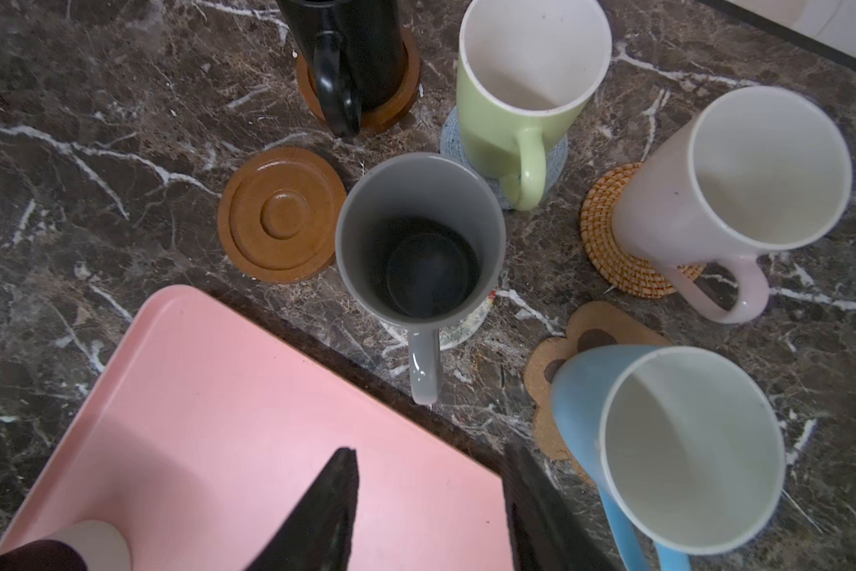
Question: How far forward until the jaws are level with the brown paw coaster at pixel [595, 336]? Tell me briefly.
Answer: 0.150m.

Question: How far does the brown paw coaster at pixel [595, 336] sit to either side of the jaws? Tell me briefly.
Answer: Roughly 0.129m right for the brown paw coaster at pixel [595, 336].

